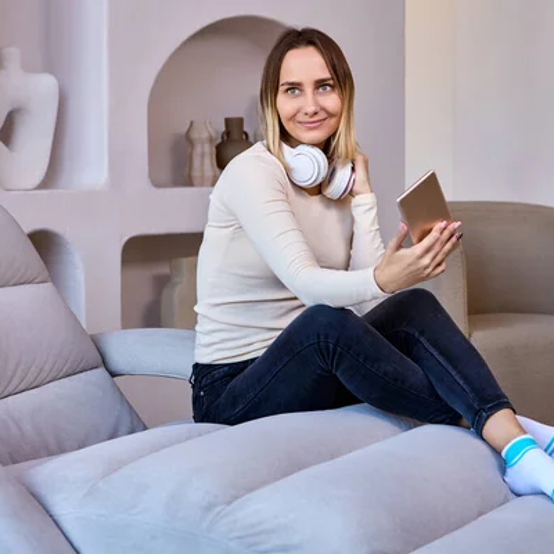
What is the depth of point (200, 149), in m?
4.074
